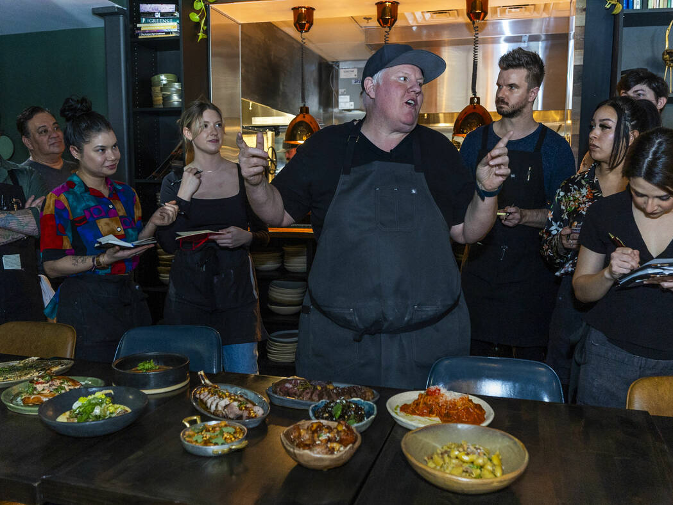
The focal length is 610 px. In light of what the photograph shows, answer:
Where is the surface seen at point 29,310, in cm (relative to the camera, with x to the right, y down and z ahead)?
(-162, 31, 322)

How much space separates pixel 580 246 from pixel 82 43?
5029 mm

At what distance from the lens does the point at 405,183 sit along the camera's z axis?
7.23 feet

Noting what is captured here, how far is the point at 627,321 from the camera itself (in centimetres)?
213

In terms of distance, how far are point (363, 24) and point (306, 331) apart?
15.0 ft

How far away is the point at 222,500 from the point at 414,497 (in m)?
0.39

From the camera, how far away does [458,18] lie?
6.05 m

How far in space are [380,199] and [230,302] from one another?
118cm

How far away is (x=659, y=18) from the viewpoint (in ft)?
12.8

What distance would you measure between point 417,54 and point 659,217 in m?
1.02

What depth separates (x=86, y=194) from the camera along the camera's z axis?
2887 millimetres

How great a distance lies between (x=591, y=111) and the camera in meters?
3.93

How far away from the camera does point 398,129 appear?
2214 millimetres

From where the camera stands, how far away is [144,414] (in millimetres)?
1702

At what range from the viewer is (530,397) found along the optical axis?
2.02 m

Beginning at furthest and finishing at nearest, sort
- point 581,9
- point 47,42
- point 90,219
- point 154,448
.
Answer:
point 47,42 > point 581,9 > point 90,219 > point 154,448

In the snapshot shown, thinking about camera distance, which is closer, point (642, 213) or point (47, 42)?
point (642, 213)

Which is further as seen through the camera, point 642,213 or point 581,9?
point 581,9

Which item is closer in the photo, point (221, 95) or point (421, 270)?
point (421, 270)

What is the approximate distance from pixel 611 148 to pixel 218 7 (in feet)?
10.8

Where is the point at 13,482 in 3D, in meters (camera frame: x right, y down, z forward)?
(-0.71, 0.50, 1.34)

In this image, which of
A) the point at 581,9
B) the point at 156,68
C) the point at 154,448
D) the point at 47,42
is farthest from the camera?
the point at 47,42

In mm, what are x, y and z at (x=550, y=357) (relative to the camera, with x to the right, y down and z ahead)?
(985, 484, 2797)
